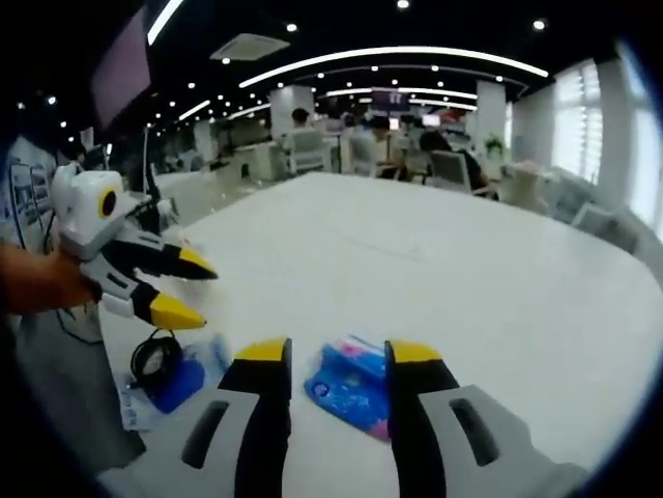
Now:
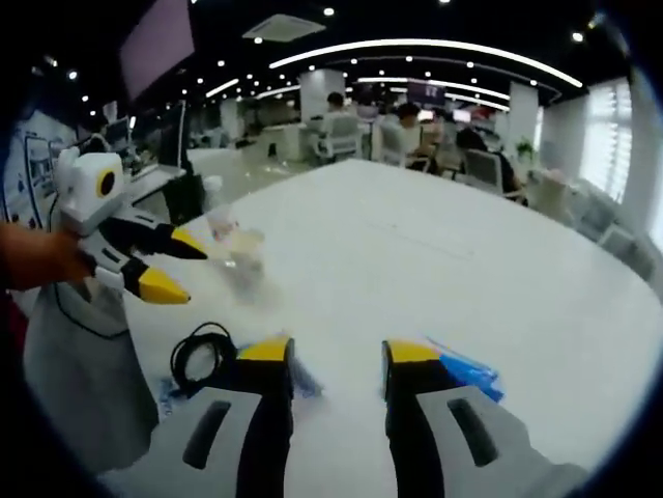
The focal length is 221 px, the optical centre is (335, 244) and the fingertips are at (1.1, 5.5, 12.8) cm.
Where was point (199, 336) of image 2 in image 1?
[157, 340]
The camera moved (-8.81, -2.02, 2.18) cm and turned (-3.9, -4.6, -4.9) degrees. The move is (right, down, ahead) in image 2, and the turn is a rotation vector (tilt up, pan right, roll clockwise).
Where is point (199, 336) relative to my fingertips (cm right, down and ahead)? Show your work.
Match in image 1: (157, 340)
Lens distortion: too large to triangulate
Estimated depth: about 25.2 cm
Right of the camera: about -19.6 cm
Down from the camera: about 13.2 cm
From the fingertips = (right, down, depth) - fingertips = (-19.6, 13.2, 25.2) - (1.1, 5.5, 12.8) = (-20.7, 7.7, 12.4) cm
Is that point where the fingertips would close? no
